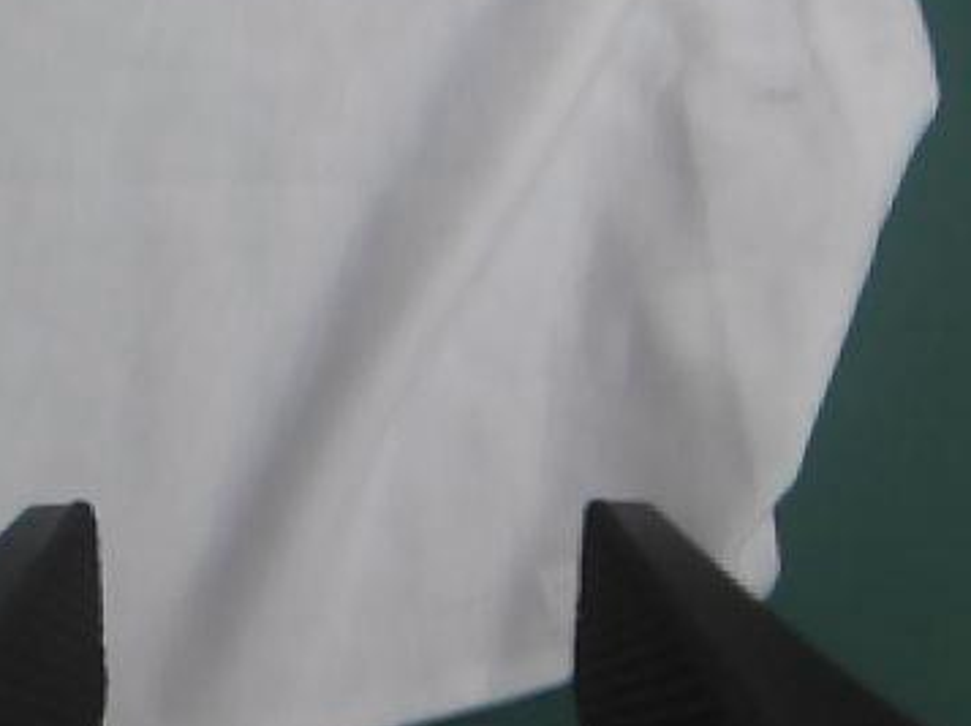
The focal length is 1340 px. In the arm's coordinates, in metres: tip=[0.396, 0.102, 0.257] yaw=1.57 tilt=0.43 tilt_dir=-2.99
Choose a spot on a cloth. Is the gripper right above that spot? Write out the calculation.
Cloth: pixel (314, 118)
Where the gripper would land: (370, 440)
Error right in the picture ~ -0.014 m
Error up in the picture ~ 0.072 m
Picture right, in the arm's axes = (cos(yaw), sin(yaw)) = (cos(1.57), sin(1.57)) = (0.001, 1.000)
Picture up, in the arm's axes = (-sin(yaw), cos(yaw)) = (-1.000, 0.001)
Move = error right * picture right + error up * picture up = -0.014 * (0.001, 1.000) + 0.072 * (-1.000, 0.001) = (-0.072, -0.014) m
New position = tip + move = (0.396, 0.102) + (-0.072, -0.014) = (0.324, 0.088) m
Distance to move = sqrt((-0.072)**2 + (-0.014)**2) = 0.073 m
Lined up (within 0.02 m)? 0.073 >= 0.02, so no
